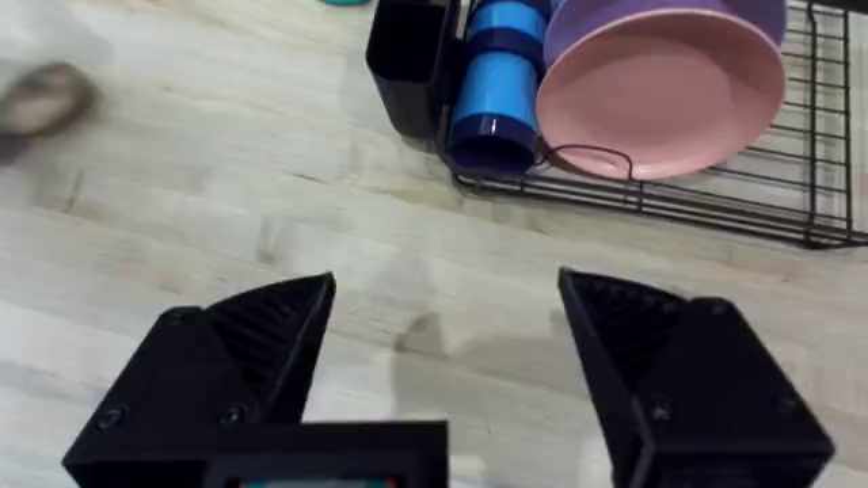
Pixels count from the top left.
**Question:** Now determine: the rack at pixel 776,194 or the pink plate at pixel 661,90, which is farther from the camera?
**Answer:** the rack

